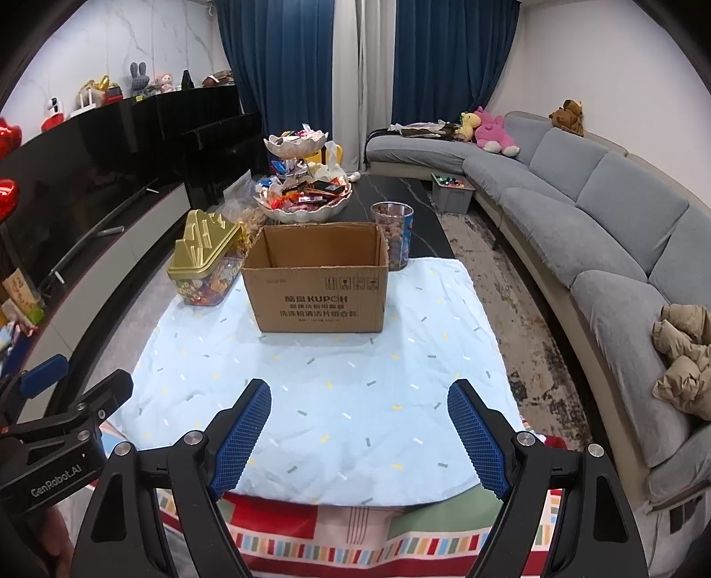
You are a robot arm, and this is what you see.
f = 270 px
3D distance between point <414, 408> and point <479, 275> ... 108.7cm
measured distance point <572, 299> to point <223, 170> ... 242.7cm
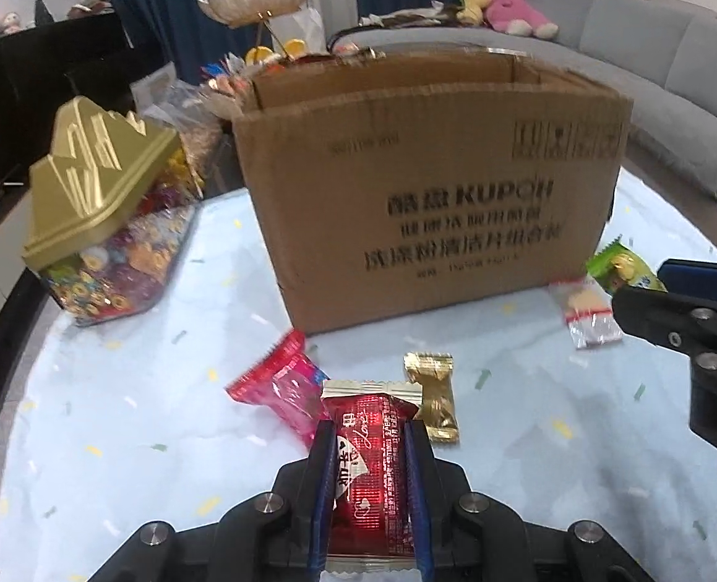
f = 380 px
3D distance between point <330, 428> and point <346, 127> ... 12.8cm
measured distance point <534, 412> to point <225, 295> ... 24.4cm
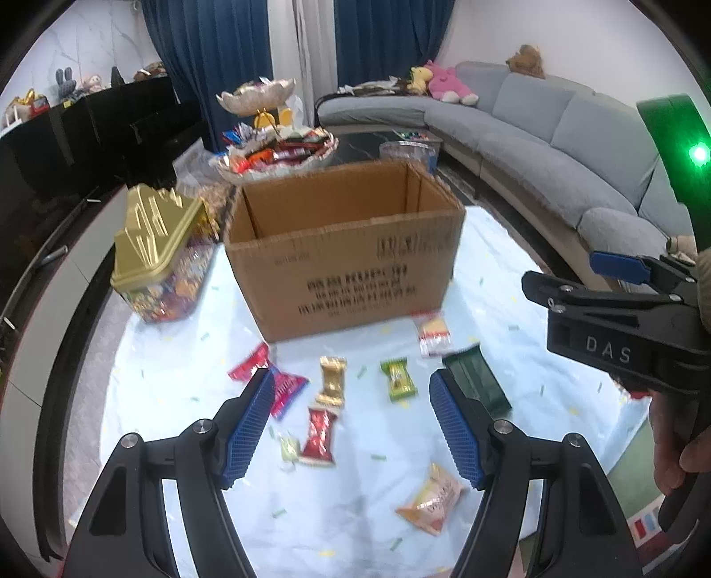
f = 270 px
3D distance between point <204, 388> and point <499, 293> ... 42.3cm
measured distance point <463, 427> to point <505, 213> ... 146.7cm
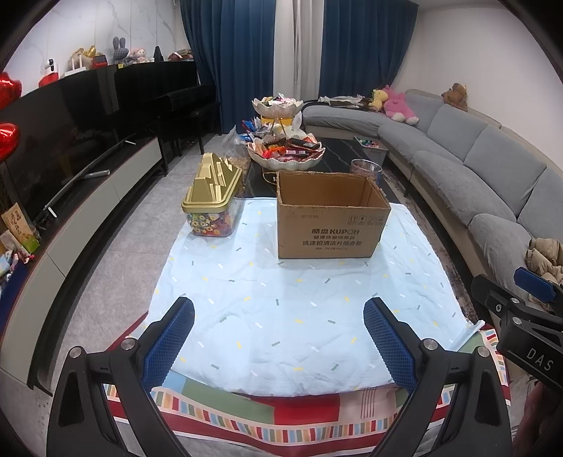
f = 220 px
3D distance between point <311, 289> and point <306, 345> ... 12.4cm
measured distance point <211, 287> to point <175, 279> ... 9.1cm
